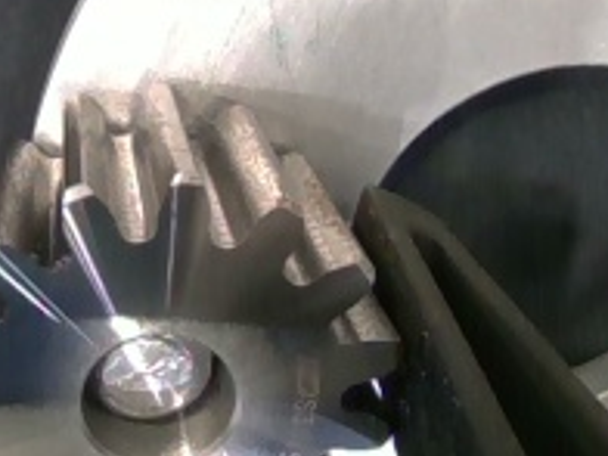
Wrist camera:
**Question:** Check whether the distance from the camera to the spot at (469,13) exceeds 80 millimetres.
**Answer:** yes

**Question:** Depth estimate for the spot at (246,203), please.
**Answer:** 103 millimetres

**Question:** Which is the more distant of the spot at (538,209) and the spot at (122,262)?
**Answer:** the spot at (538,209)

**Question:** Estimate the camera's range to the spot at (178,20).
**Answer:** 119 millimetres

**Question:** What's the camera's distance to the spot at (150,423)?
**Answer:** 110 millimetres

